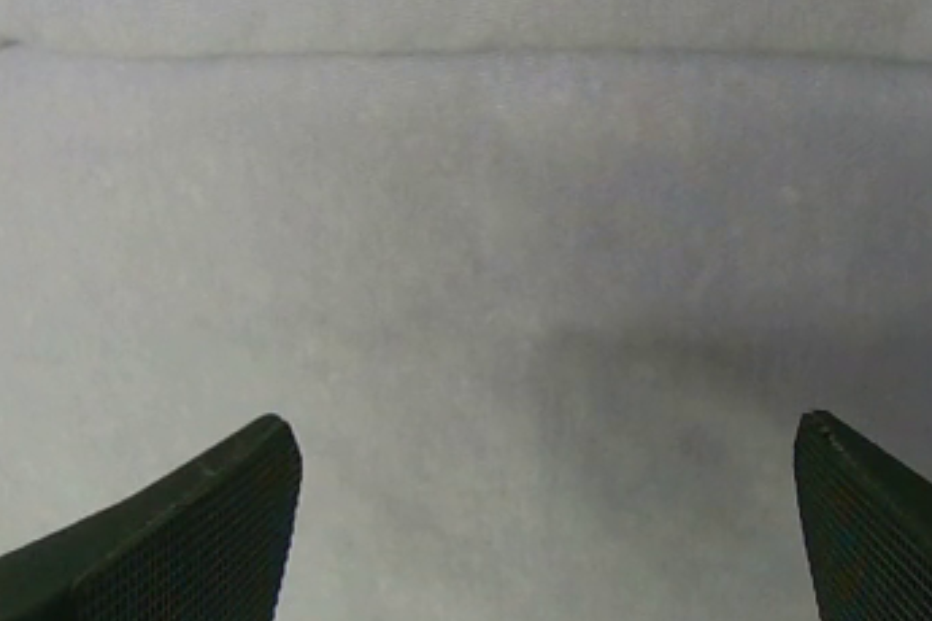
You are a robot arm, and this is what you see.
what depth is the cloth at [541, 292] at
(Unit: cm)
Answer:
Approx. 17.9 cm
